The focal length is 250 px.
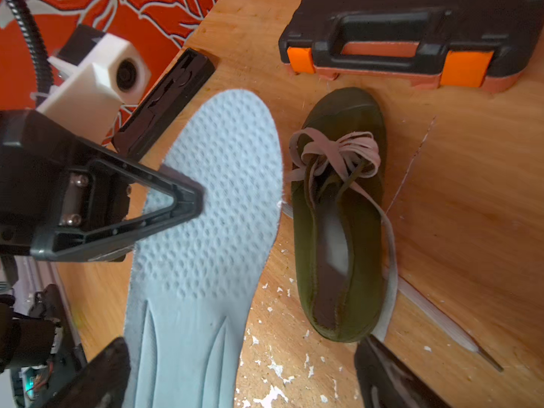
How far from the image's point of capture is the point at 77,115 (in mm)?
138

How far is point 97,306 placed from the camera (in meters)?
0.379

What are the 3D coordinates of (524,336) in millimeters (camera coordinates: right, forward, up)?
(193, 218, -96)

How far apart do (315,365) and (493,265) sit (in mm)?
178

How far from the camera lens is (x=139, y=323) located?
132mm

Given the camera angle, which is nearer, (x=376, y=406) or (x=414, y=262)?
(x=376, y=406)

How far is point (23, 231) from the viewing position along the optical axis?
0.119 m

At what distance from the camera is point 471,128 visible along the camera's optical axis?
11.45 inches

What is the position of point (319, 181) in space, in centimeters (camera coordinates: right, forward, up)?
(4.6, 26.1, 2.1)

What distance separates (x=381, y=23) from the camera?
321 mm

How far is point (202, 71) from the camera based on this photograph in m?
0.487

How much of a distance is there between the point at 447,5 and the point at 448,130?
0.121m

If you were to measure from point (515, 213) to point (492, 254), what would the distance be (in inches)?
1.60

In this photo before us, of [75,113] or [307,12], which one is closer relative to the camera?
[75,113]

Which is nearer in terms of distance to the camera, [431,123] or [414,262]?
[414,262]

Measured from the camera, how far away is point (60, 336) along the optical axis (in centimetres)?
36.9

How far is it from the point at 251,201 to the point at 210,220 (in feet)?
0.087

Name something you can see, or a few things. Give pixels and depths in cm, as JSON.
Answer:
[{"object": "green shoe", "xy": [336, 220], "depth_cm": 24.6}]
